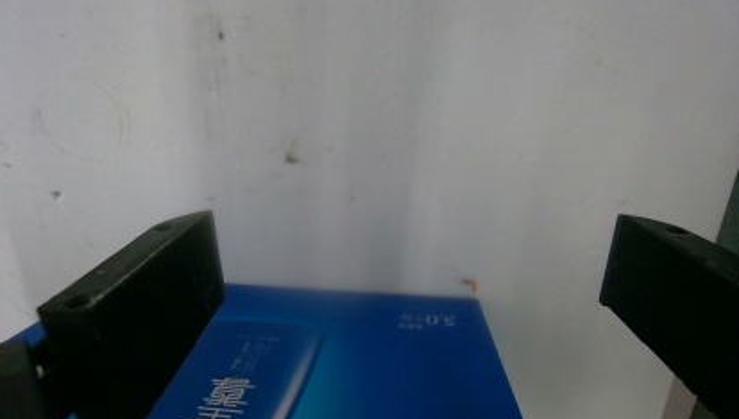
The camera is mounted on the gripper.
In this photo, of the surface at column 126, row 337 and the surface at column 559, row 308, the more distant one is the surface at column 559, row 308.
The nearer to the camera, of the surface at column 108, row 213 and the surface at column 260, row 362, is the surface at column 260, row 362.
The direct distance between the surface at column 559, row 308 and the surface at column 126, row 337 works out to 25.1 cm.
Straight-line distance, the surface at column 582, row 49 to the surface at column 496, row 63: 4.5 cm.
